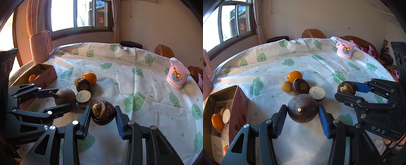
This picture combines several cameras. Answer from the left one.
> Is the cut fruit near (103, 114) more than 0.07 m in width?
No.
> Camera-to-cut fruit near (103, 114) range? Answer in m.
About 0.097 m.
